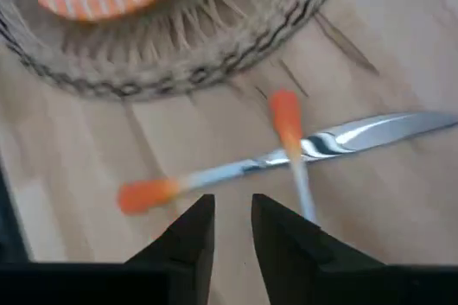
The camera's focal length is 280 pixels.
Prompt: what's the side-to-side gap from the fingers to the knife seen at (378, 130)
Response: 93mm to the right

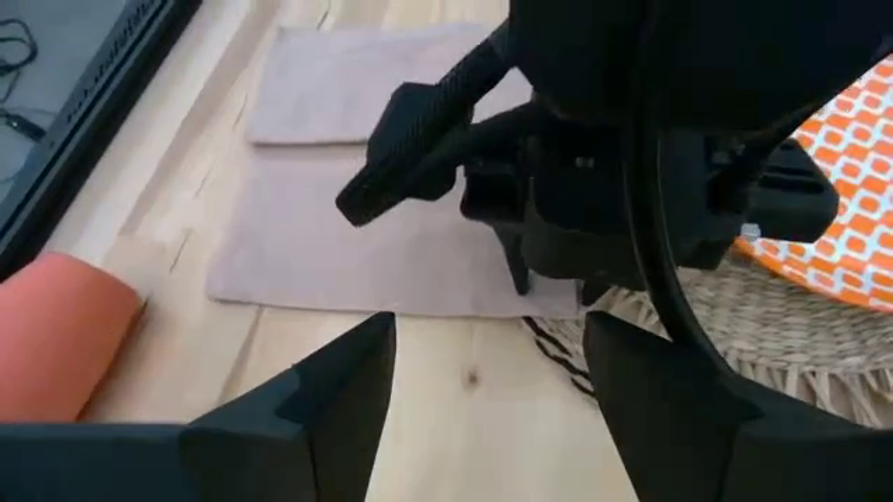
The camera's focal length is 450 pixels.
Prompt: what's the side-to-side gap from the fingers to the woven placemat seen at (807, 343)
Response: 181mm to the right

